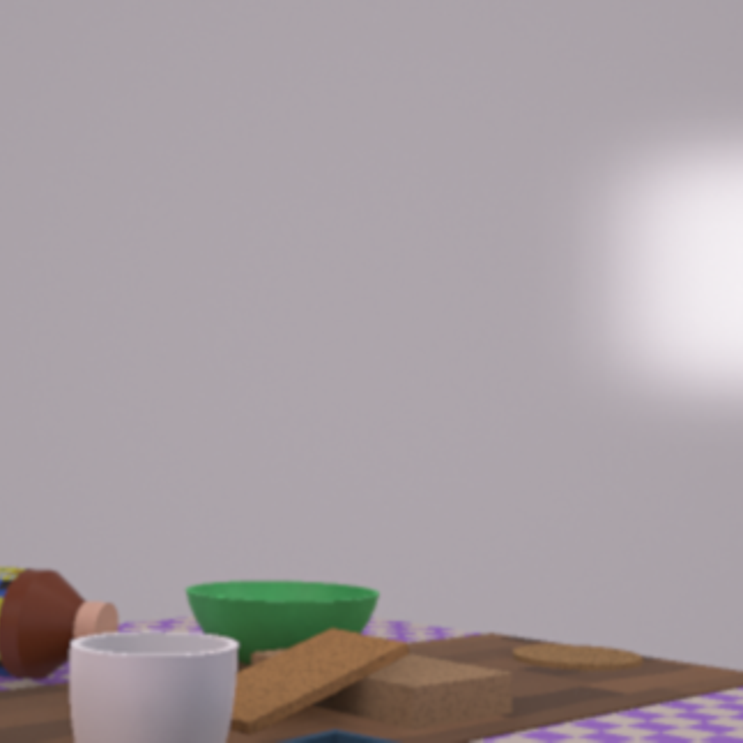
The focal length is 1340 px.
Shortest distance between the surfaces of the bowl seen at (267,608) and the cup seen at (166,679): 20.1 centimeters
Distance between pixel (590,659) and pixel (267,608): 22.9 centimeters
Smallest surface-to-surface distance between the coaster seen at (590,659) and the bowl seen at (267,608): 10.4 centimeters
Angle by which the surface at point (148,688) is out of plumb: 2 degrees
